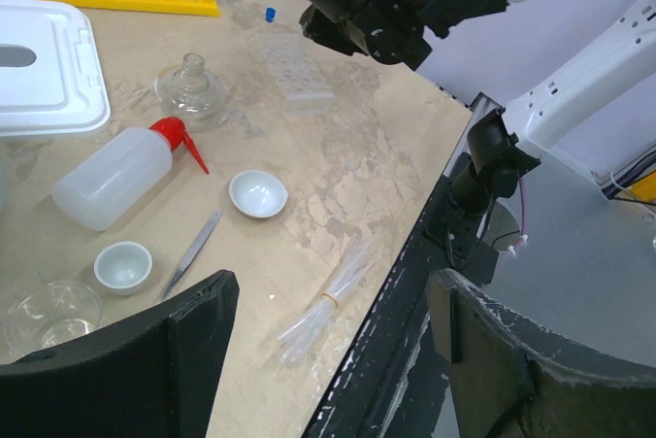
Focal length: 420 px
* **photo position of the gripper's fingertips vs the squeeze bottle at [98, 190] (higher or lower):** lower
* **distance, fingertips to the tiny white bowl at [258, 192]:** 35.8 cm
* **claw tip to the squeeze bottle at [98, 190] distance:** 32.9 cm
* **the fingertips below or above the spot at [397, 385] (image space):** above
